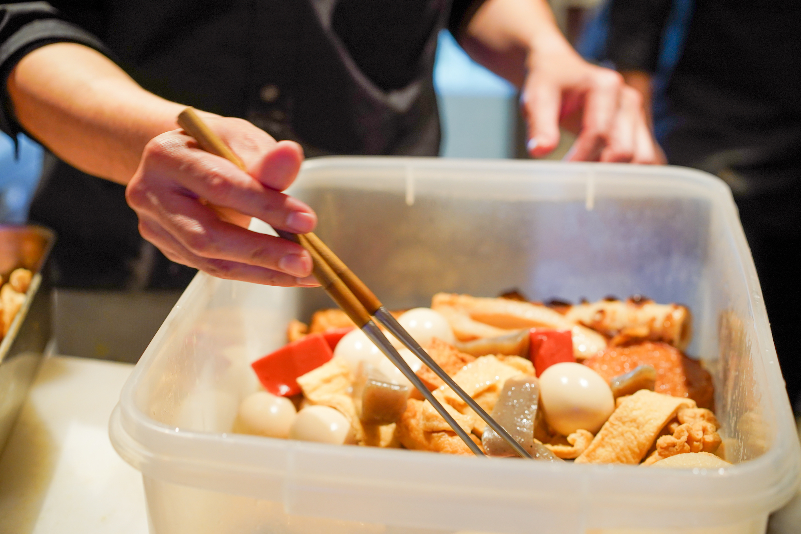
(1) Jaw opening for the white egg @ 574,397 (cm)?
Solution: 4.1cm.
(2) Width of the wooden chopsticks @ 358,302 please. In cm, please.
Solution: 1.7cm.
(3) What's the real length of the brown braised item @ 509,320, longest dimension (cm)?
Solution: 12.5cm.
(4) How long would the boiled egg @ 373,355 be if I held it up to a ruler (cm)?
Solution: 5.3cm.
(5) Checking: how far is the boiled egg @ 373,355 from my camera right now (cm)?
Solution: 58.3cm.
(6) In terms of depth, which comes first from the camera: the brown braised item @ 509,320 or the white egg @ 574,397?
Solution: The white egg.
